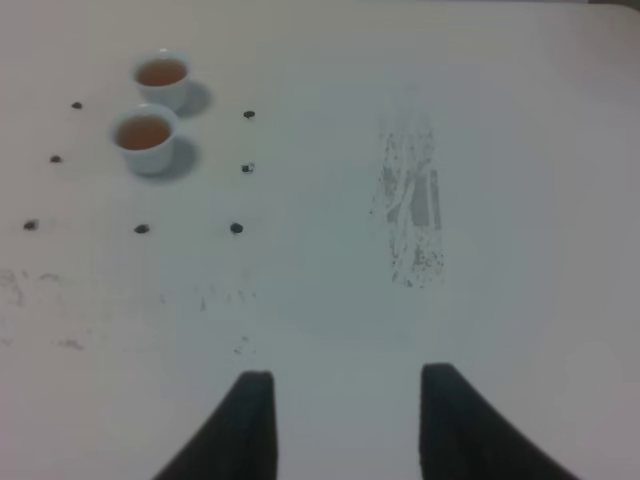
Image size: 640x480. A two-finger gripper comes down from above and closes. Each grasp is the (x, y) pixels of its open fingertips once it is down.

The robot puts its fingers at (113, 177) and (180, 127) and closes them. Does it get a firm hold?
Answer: Yes

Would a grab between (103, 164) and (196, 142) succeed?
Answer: Yes

